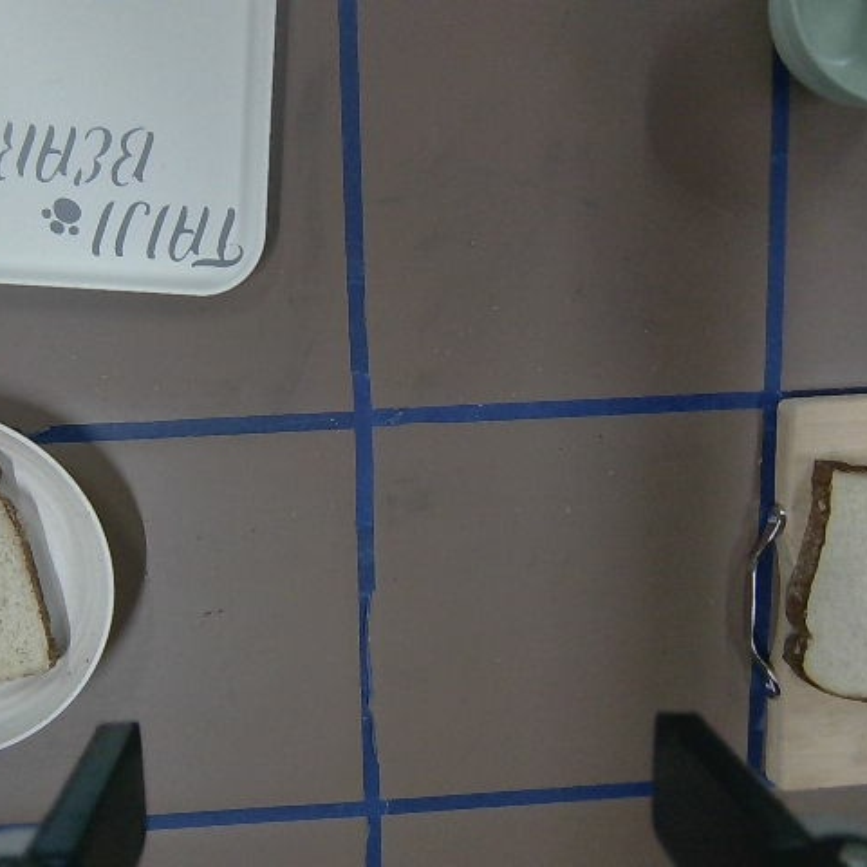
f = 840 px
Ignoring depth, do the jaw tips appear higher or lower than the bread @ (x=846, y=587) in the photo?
lower

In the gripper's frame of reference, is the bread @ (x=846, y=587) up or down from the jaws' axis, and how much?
6.5 centimeters down

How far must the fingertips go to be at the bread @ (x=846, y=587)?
around 42.3 centimeters

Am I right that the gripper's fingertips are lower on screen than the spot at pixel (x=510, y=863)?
no

